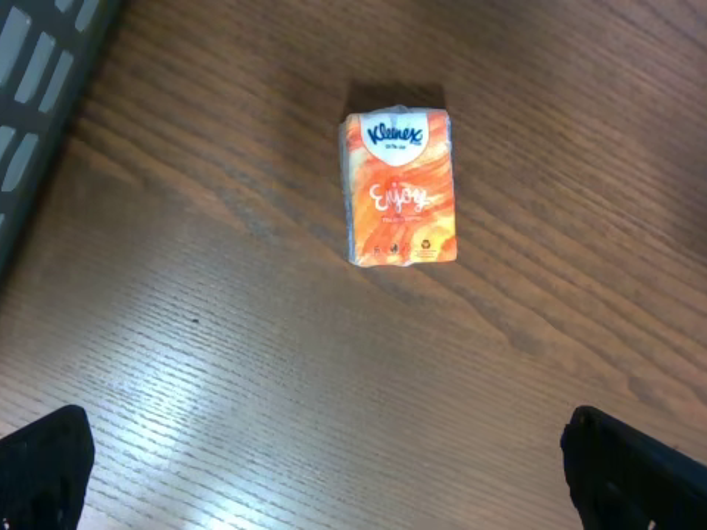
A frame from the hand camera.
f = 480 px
- point (614, 343) camera distance: 29.0 centimetres
- point (72, 242) z distance from camera: 24.1 centimetres
- range to point (282, 488): 27.0 centimetres
- measured distance point (282, 488) to point (461, 333): 13.5 centimetres
- point (461, 333) rearward offset from point (87, 114): 4.0 centimetres
- closer one (point (632, 320), point (134, 289)): point (134, 289)
